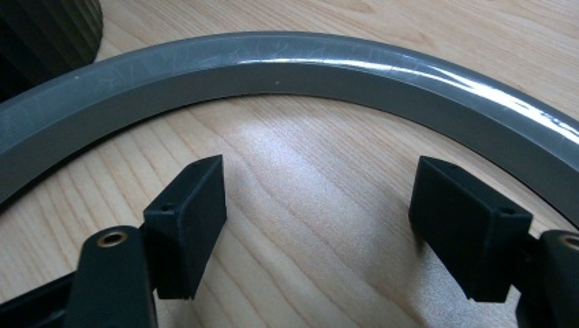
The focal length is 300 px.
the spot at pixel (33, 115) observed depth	10.3cm
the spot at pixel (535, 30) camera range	15.3cm
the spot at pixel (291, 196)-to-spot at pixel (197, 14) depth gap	5.3cm
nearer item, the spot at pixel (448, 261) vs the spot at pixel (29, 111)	The spot at pixel (448, 261)
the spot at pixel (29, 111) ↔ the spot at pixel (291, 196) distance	9.7cm
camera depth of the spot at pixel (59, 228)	10.5cm
